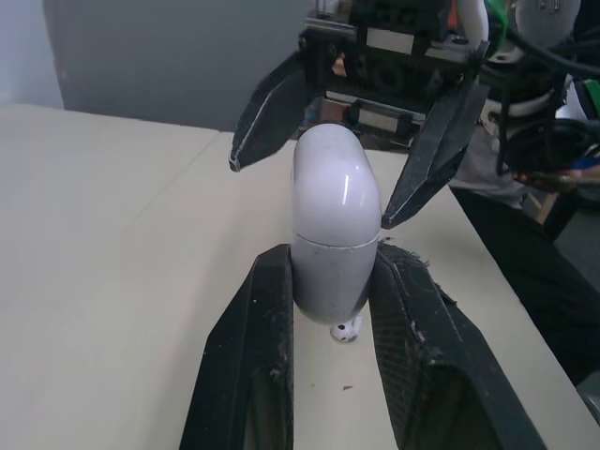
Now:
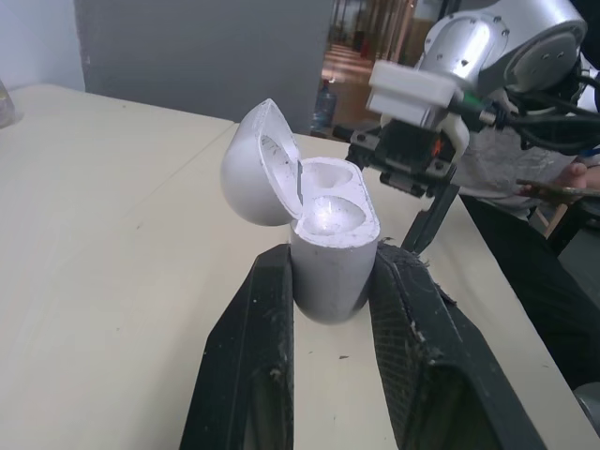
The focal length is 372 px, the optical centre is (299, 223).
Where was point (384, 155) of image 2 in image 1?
moved
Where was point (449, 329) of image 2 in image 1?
on the gripper
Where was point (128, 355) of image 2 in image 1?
[121, 403]
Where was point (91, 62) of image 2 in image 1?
[69, 76]
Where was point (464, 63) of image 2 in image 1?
moved
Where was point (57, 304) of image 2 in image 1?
[43, 351]
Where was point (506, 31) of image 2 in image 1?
moved
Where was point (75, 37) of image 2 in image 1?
[50, 52]
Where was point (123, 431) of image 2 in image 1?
out of view
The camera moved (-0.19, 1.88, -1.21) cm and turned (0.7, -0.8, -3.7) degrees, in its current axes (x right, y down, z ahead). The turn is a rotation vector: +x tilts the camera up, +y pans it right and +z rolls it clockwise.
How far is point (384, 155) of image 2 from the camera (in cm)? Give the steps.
Match in image 1: it moved, so can't triangulate
Estimated depth ≈ 25.2 cm
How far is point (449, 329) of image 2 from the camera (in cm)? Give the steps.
Match in image 1: it moves with the camera, so can't triangulate
Estimated depth ≈ 6.3 cm
